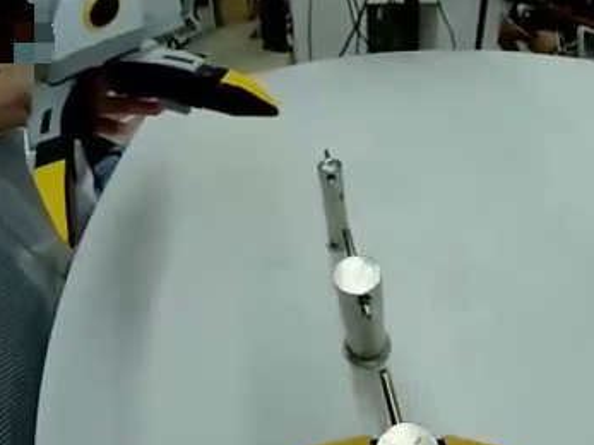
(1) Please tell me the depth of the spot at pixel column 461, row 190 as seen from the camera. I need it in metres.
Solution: 0.262 m
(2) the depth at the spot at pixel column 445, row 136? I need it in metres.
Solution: 0.326 m
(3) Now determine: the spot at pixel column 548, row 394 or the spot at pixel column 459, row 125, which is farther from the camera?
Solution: The spot at pixel column 459, row 125
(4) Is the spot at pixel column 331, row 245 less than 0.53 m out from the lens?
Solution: Yep
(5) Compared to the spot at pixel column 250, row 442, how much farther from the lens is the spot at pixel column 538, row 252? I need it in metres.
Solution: 0.046 m
